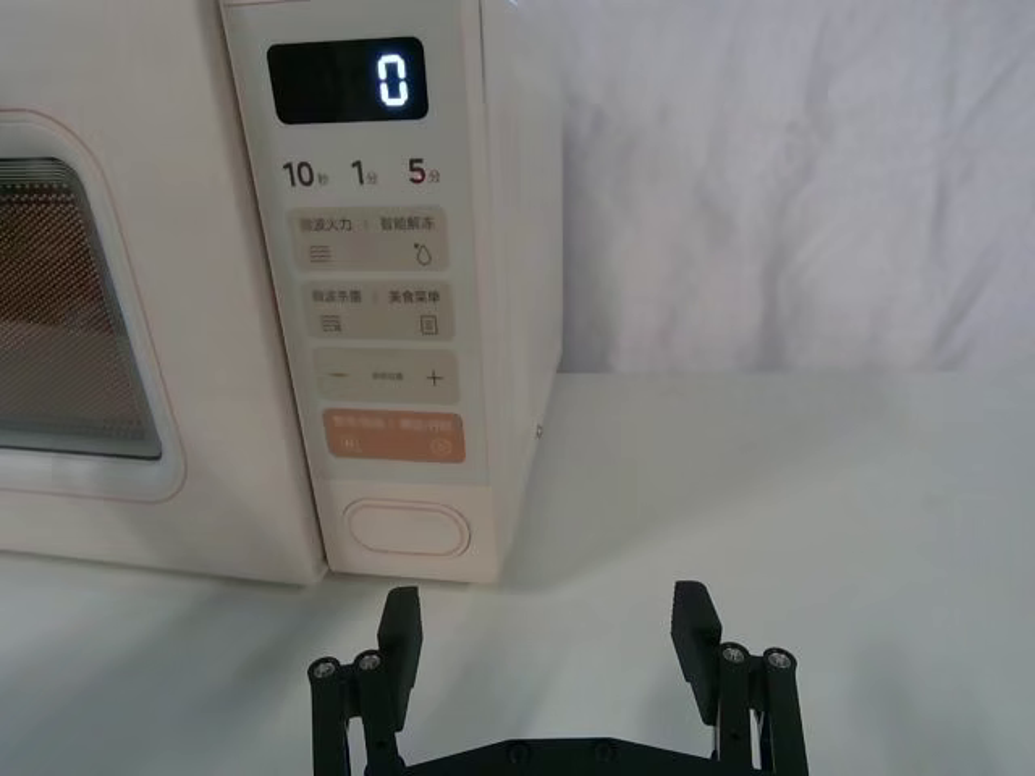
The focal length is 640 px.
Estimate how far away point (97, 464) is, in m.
0.29
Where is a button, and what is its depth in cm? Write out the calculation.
Location: (408, 527)
Edge pixels: (346, 524), (470, 531)
Size in the image = √((470 - 346)² + (531 - 524)²) = 124 px
Actual size ≈ 5.6 cm
Depth = focal length · actual size / size in the image = 640 · 5.6 / 124 = 28.9 cm
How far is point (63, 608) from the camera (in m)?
0.29
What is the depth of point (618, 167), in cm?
53.6
